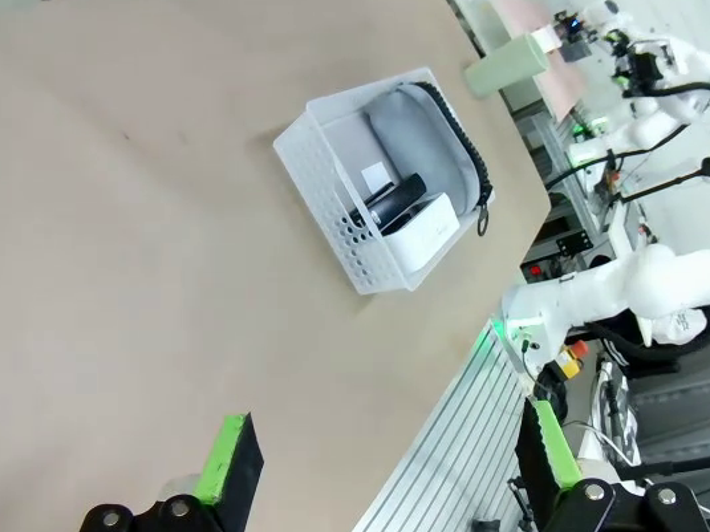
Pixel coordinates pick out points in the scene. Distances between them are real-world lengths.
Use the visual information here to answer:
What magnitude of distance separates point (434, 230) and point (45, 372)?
412 millimetres

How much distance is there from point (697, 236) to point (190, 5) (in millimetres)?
3395

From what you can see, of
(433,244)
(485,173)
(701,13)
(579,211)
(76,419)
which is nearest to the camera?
(76,419)

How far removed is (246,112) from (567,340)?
105.1 cm

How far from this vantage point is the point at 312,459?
43.0cm

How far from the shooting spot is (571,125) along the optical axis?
1.92 metres

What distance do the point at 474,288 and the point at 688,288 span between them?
427 millimetres

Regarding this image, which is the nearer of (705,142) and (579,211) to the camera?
(579,211)

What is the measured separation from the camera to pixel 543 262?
1.95 metres

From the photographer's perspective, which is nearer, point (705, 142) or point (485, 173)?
point (485, 173)

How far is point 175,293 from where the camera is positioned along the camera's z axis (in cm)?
37.9

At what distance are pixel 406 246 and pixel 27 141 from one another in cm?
37.3

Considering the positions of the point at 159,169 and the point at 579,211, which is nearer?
the point at 159,169

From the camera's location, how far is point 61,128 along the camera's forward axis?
0.33 metres

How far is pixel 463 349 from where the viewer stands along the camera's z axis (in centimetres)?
65.1

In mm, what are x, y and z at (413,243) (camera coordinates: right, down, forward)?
(62, -24, 507)

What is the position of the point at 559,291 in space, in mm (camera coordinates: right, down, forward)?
(439, 53, 974)

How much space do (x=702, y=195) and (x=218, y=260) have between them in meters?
3.30

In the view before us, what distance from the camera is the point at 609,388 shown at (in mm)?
1147

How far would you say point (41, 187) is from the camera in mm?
314

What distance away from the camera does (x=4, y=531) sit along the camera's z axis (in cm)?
22.8

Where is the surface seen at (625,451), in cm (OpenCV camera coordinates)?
(76.1, 51.8, 113.6)

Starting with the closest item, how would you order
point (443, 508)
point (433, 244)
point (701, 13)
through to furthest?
point (433, 244), point (443, 508), point (701, 13)
